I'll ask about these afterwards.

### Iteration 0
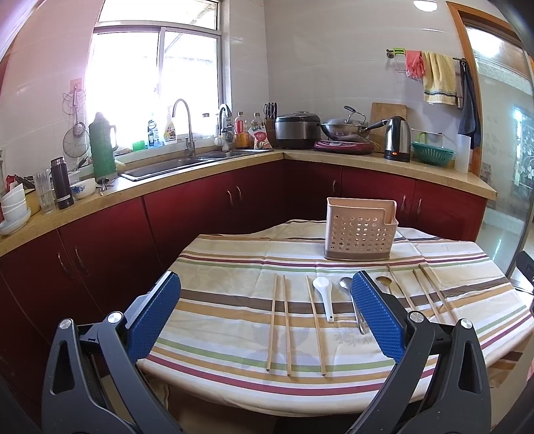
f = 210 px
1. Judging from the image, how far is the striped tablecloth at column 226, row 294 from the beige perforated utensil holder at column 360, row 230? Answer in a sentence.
The actual distance between the striped tablecloth at column 226, row 294 and the beige perforated utensil holder at column 360, row 230 is close to 33.9 centimeters.
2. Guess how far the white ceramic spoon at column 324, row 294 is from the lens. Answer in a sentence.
The white ceramic spoon at column 324, row 294 appears at a camera distance of 37.6 centimeters.

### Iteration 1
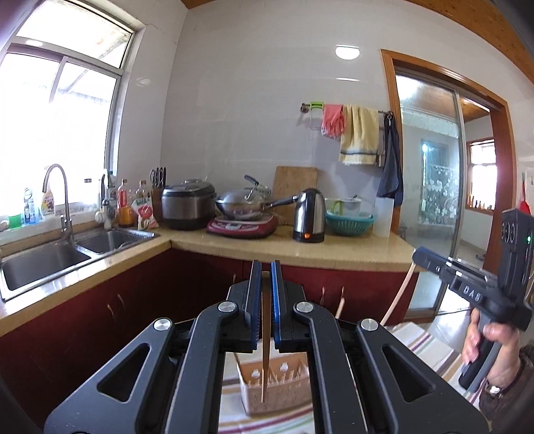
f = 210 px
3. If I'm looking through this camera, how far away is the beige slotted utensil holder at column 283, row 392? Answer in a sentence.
The camera depth at the beige slotted utensil holder at column 283, row 392 is 26.7 centimeters.
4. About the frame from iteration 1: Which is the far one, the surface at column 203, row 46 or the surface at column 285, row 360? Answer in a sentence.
Of the pair the surface at column 203, row 46 and the surface at column 285, row 360, the one farther out is the surface at column 203, row 46.
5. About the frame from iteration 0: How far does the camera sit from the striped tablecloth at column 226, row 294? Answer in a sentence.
The striped tablecloth at column 226, row 294 lies at roughly 41.0 centimeters from the camera.

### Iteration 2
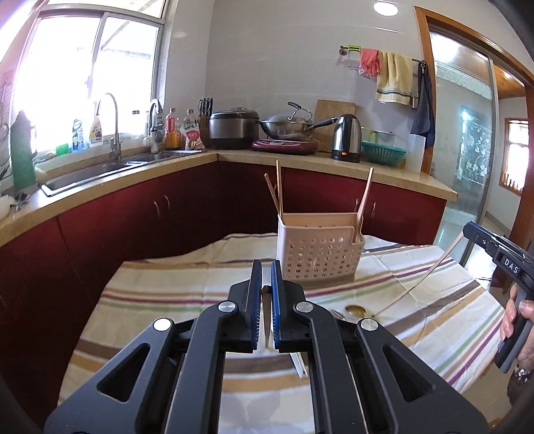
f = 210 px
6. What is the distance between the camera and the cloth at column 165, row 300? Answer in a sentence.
Measured from the camera, the cloth at column 165, row 300 is 35.2 centimeters away.

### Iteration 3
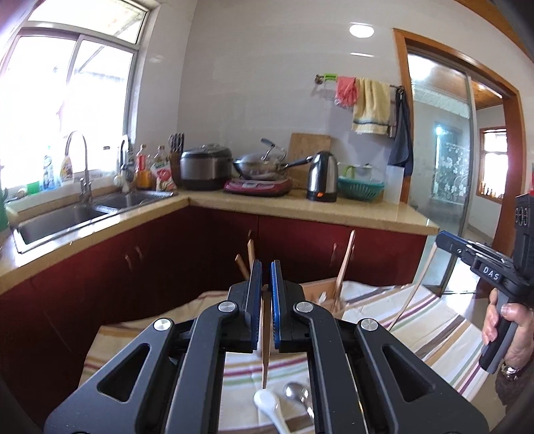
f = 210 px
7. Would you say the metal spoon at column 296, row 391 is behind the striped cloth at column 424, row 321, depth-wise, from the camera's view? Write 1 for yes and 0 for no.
0

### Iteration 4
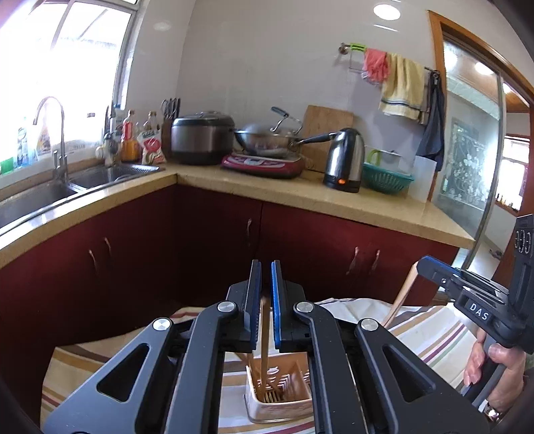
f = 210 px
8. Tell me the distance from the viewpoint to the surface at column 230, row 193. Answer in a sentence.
Looking through the camera, the surface at column 230, row 193 is about 67.9 centimeters away.
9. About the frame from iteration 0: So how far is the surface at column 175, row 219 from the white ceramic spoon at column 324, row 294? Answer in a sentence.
The straight-line distance between the surface at column 175, row 219 and the white ceramic spoon at column 324, row 294 is 60.6 centimeters.
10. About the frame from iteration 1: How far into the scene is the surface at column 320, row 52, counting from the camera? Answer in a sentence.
Along the camera's viewing axis, the surface at column 320, row 52 is 108.8 centimeters out.
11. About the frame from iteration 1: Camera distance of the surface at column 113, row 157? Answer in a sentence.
The camera sees the surface at column 113, row 157 at a depth of 107.0 centimeters.
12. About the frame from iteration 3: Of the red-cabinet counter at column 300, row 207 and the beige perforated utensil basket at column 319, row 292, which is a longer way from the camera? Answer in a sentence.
Out of the red-cabinet counter at column 300, row 207 and the beige perforated utensil basket at column 319, row 292, the one further from the camera is the red-cabinet counter.
